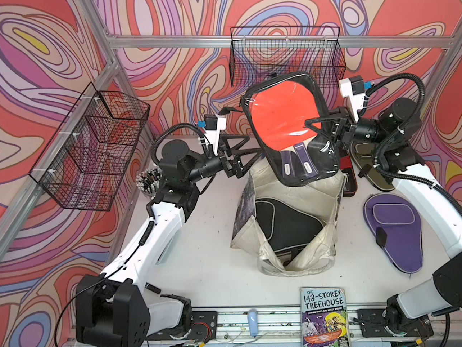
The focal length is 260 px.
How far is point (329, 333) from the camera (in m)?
0.711
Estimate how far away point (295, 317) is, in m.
0.779
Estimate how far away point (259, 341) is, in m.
0.722
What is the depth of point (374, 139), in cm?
58.9
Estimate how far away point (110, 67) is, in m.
0.920
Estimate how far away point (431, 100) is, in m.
1.064
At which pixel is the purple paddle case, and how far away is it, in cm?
(395, 225), 91.8 cm
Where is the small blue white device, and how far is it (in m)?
(252, 314), 0.733 m
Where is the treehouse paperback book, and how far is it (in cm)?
(325, 341), 70.4 cm
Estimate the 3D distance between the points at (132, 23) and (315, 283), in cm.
102.4
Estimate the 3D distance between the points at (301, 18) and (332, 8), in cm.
10.3
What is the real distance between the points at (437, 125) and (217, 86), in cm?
88.1
